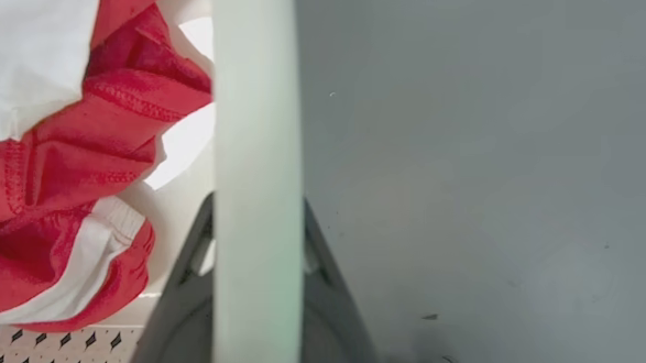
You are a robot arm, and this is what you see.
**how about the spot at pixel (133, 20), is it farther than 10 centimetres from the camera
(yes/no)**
Yes

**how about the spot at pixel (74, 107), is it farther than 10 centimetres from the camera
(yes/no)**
Yes

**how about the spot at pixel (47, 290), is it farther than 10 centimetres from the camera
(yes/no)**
Yes

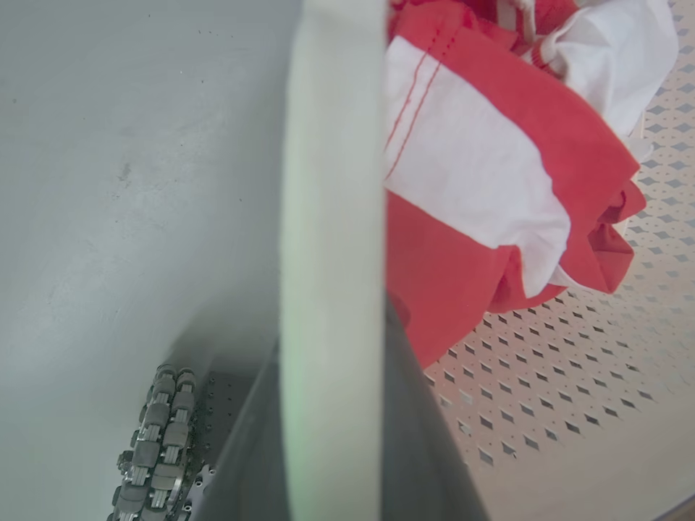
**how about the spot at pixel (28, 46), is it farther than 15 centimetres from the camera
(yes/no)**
Yes

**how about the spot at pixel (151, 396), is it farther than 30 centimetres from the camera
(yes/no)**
Yes

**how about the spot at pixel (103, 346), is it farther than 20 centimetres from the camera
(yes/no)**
Yes

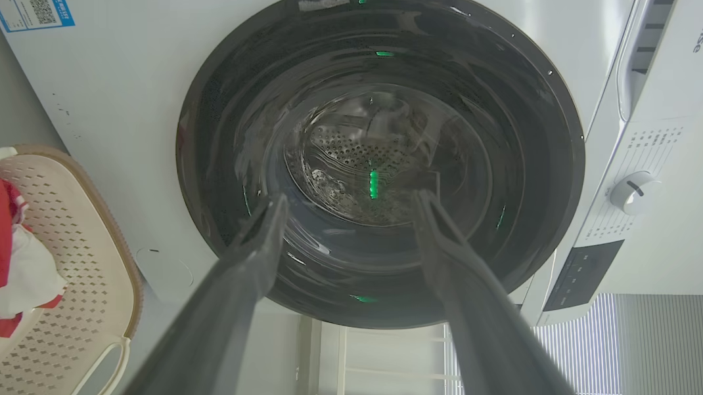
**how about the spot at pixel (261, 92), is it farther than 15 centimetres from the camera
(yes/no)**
Yes

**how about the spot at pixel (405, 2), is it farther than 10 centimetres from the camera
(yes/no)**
Yes

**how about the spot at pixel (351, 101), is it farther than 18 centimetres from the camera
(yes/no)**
Yes

